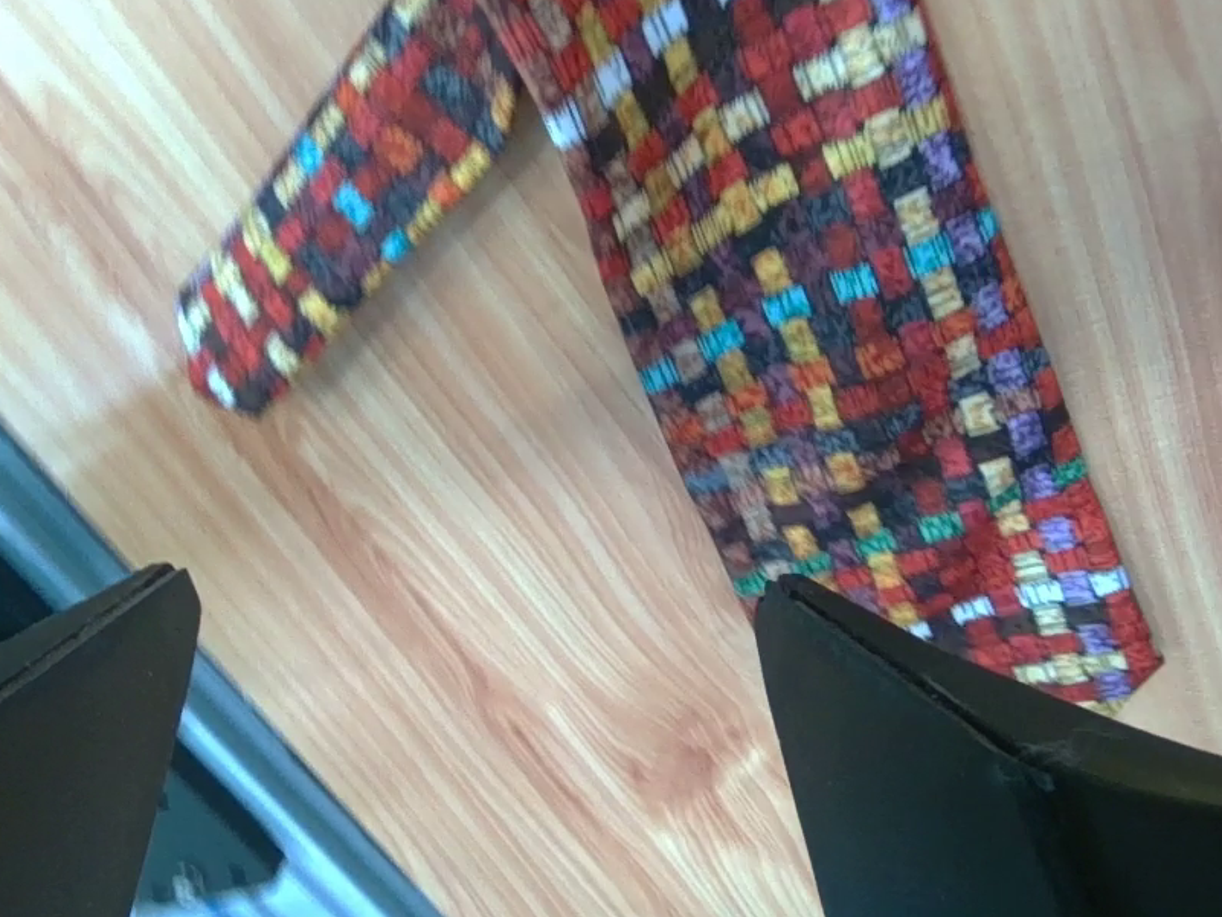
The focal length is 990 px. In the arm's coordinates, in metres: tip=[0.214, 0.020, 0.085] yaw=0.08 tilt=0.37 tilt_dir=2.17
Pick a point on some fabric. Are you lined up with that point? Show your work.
Fabric: pixel (716, 55)
Going straight down, the gripper lands at: (544, 374)
Error right in the image: about 0.029 m
Error up in the image: about 0.067 m
Image right, in the arm's axes = (cos(yaw), sin(yaw)) = (cos(0.08), sin(0.08)) = (0.997, 0.080)
Image up, in the arm's axes = (-sin(yaw), cos(yaw)) = (-0.080, 0.997)
Move = error right * image right + error up * image up = 0.029 * (0.997, 0.080) + 0.067 * (-0.080, 0.997) = (0.024, 0.069) m
New position = tip + move = (0.214, 0.020) + (0.024, 0.069) = (0.238, 0.089) m
Length of the move = sqrt(0.024^2 + 0.069^2) = 0.073 m
Lined up (within 0.02 m)? 0.073 >= 0.02, so no
